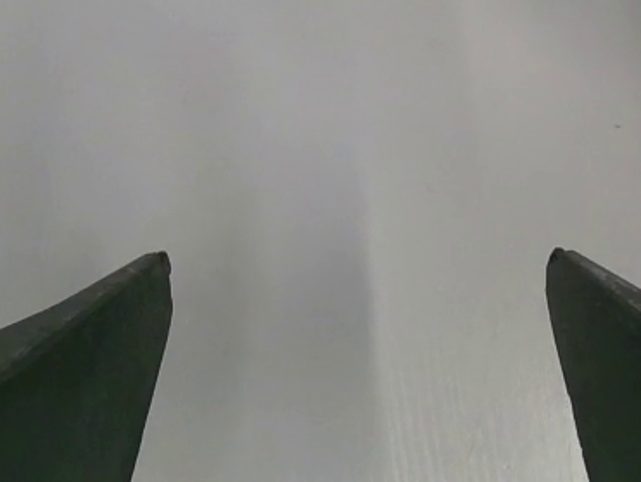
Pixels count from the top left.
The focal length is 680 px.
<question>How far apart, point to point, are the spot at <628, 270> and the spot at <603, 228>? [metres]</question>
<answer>0.016 m</answer>
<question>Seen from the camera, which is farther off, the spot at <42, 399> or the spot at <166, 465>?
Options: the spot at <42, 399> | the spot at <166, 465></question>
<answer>the spot at <166, 465></answer>
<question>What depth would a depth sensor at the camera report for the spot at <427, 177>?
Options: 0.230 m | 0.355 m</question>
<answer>0.230 m</answer>
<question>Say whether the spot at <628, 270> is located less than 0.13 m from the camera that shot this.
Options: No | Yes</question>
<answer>No</answer>
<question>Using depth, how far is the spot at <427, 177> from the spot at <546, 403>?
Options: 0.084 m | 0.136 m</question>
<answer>0.084 m</answer>
